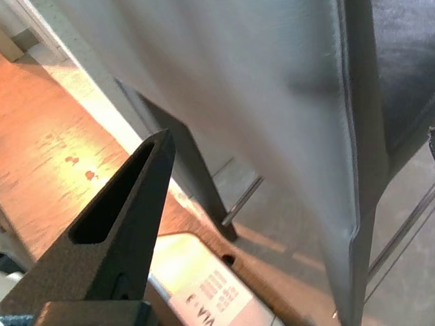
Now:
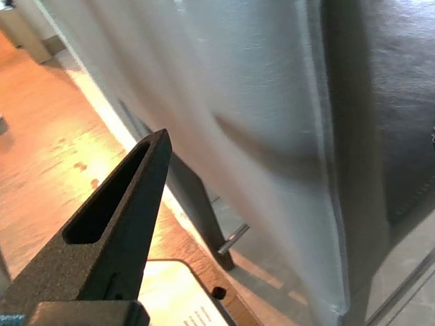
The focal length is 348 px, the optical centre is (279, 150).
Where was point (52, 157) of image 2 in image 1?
[41, 154]
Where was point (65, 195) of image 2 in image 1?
[61, 189]
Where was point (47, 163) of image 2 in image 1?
[37, 160]
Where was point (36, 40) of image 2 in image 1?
[6, 37]
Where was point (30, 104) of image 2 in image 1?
[9, 104]
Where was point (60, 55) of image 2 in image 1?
[33, 50]
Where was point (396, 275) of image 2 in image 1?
[391, 228]
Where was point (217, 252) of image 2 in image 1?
[220, 224]
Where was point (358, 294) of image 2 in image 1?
[365, 219]
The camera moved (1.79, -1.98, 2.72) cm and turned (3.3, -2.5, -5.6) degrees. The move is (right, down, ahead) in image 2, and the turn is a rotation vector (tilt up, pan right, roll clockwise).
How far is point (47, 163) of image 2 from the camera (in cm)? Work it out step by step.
Same point in image 1: (37, 160)
Lens distortion: small
Corrected for the turn = (37, 160) rotated by (-3.3, 2.5, 5.6) degrees = (58, 157)
Disparity in x = 58 - 47 = 11 px
Pixels from centre = 58 - 279 = -221 px
Depth = (focal length * move right - pixels from centre * move ahead) / disparity = (348 * 1.79 - (-221) * 2.72) / 11 = (622.92 - (-601.12)) / 11 = 1224.04 / 11 = 111.3 cm
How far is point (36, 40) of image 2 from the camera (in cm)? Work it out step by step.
Same point in image 1: (6, 37)
Lens distortion: too large to triangulate
Depth: about 151.0 cm
